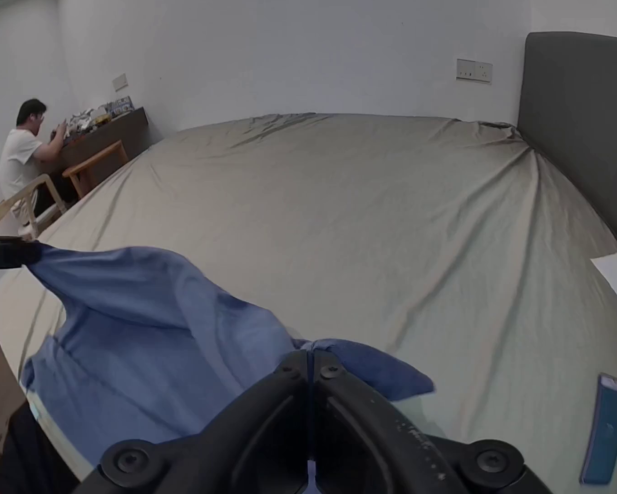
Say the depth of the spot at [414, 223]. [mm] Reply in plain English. From where the picture was taken, the spot at [414, 223] is about 471 mm away.
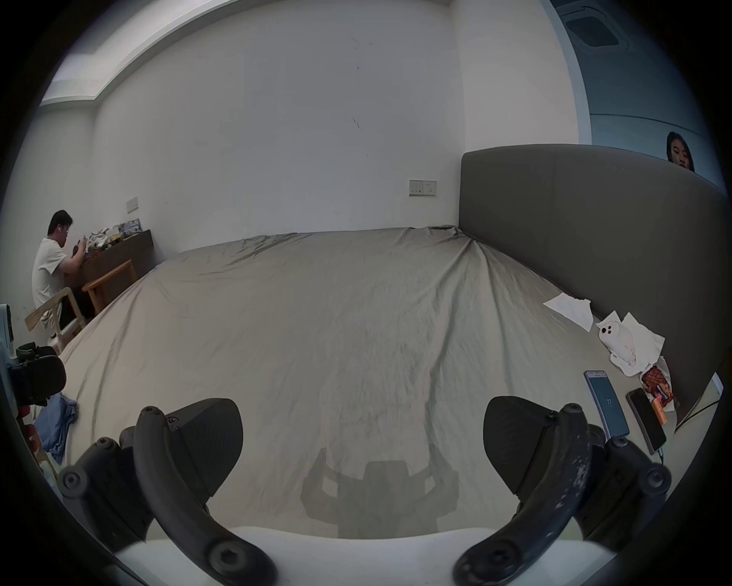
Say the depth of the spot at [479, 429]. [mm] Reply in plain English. From where the picture was taken, the spot at [479, 429] is about 230 mm away.
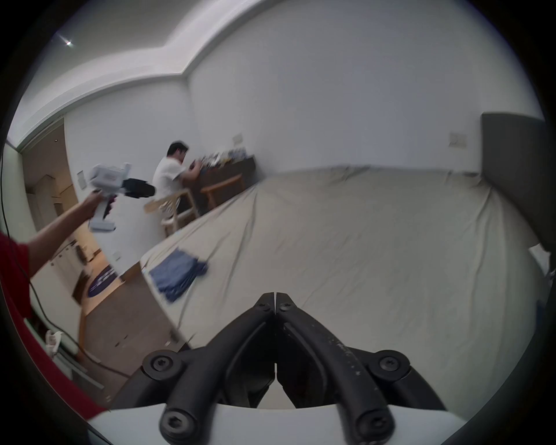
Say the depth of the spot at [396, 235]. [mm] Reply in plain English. From where the picture was taken, the spot at [396, 235] is about 431 mm away.
